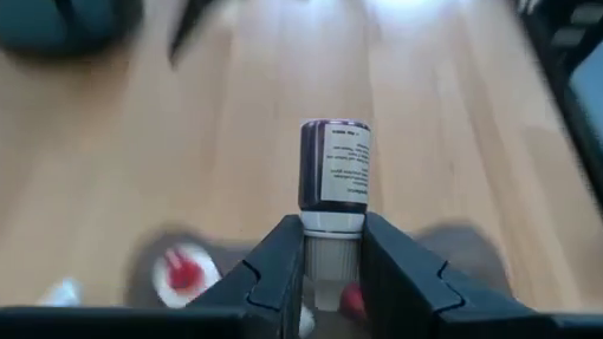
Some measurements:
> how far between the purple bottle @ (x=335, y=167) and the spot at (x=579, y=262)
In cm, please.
32.0
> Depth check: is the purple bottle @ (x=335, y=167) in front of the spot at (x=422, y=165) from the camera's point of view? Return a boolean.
true
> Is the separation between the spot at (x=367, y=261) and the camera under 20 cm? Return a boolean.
true
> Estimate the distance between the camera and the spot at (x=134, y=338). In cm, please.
3.5
